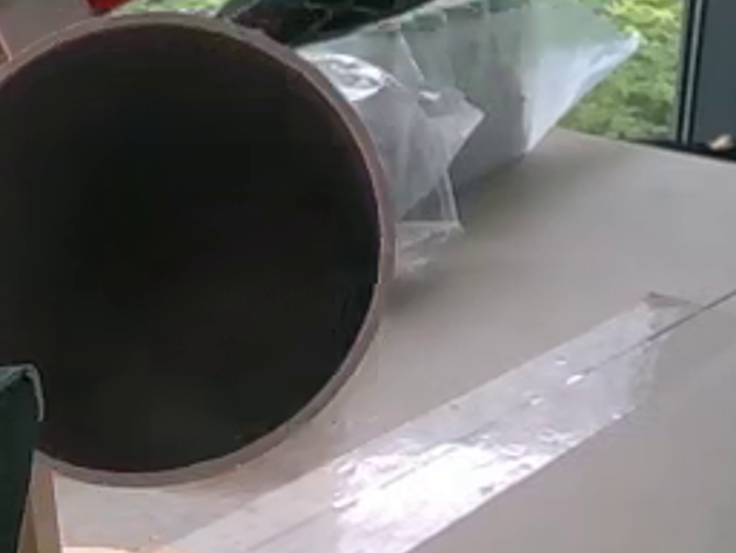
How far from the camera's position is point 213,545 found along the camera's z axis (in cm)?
36.5

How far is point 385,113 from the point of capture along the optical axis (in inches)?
21.47

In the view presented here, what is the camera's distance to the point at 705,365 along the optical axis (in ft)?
1.623

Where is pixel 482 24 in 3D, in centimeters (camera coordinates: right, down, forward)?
(6.7, -14.7, 67.4)

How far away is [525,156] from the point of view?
2.842 feet

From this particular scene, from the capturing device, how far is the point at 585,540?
366 mm

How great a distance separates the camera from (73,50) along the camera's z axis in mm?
191

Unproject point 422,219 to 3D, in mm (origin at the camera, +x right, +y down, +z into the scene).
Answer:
(28, -30, 605)

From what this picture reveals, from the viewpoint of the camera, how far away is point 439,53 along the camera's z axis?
2.138 feet

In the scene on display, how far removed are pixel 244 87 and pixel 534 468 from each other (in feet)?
0.835

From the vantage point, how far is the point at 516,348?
0.515 meters

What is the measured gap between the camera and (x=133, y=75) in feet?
0.650

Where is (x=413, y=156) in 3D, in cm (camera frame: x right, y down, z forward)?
(2.2, -5.9, 56.5)
